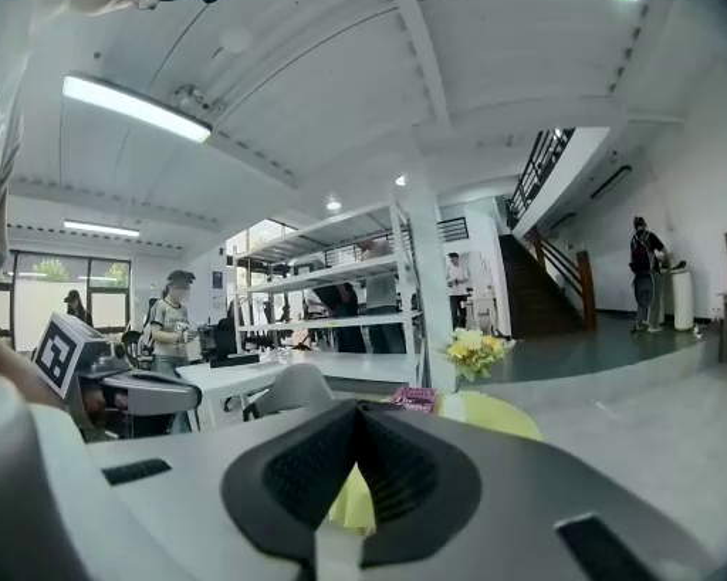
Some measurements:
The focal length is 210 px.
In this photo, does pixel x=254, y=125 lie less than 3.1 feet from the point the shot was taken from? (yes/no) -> no
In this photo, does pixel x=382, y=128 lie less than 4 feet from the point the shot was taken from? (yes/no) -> no
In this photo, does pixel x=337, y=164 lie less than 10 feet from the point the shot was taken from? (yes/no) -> yes
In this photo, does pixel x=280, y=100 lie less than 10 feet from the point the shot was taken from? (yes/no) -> yes
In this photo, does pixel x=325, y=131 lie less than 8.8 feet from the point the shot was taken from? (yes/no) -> yes
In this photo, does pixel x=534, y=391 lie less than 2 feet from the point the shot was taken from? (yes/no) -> no
